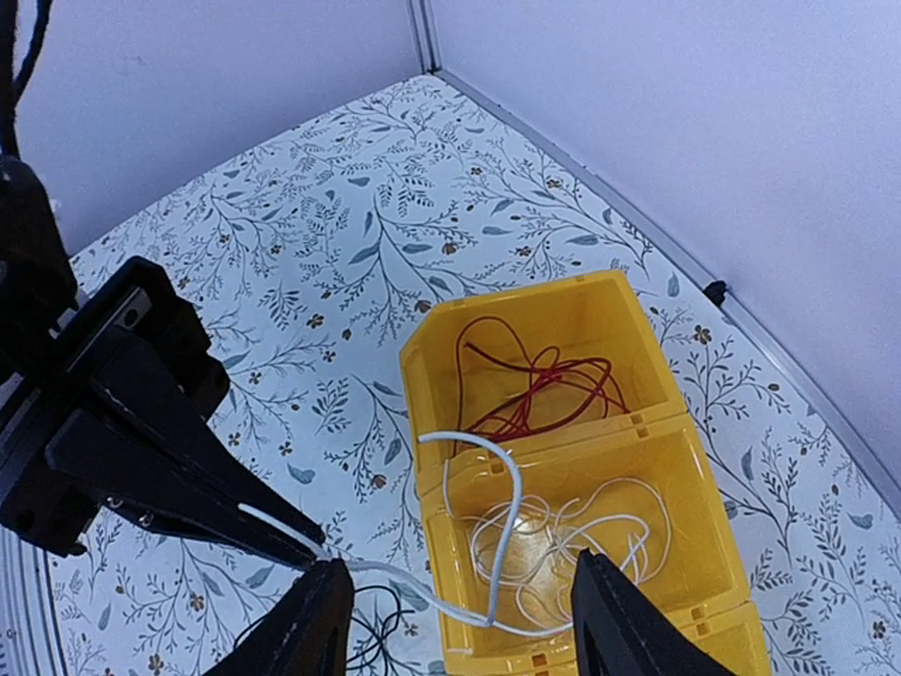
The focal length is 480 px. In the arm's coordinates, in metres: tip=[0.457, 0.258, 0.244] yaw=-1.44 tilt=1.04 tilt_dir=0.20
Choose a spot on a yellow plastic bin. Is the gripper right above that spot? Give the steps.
Yellow plastic bin: pixel (589, 316)
Spot straight below the gripper: (502, 608)
Gap right in the image: about 0.081 m
Gap up in the image: about 0.200 m
Image right, in the arm's axes = (cos(yaw), sin(yaw)) = (cos(-1.44), sin(-1.44)) = (0.130, -0.991)
Image up, in the arm's axes = (-sin(yaw), cos(yaw)) = (0.991, 0.130)
Move = gap right * image right + gap up * image up = 0.081 * (0.130, -0.991) + 0.200 * (0.991, 0.130) = (0.209, -0.054) m
New position = tip + move = (0.457, 0.258) + (0.209, -0.054) = (0.666, 0.204) m
Length of the move = sqrt(0.209^2 + (-0.054)^2) = 0.216 m
Lined up (within 0.02 m)? 0.216 >= 0.02, so no
